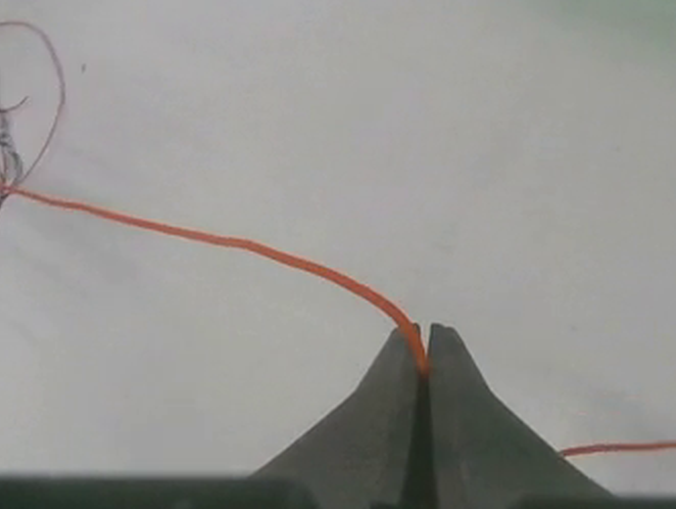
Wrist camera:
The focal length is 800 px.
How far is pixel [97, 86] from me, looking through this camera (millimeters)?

Close to 575 mm.

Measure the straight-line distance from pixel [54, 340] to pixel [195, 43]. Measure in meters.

0.216 m

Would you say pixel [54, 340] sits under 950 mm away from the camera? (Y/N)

Y

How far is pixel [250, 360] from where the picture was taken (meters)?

0.481 m from the camera.

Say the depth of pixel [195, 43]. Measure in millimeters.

Looks like 559 mm.

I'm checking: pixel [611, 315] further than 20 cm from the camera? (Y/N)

Y

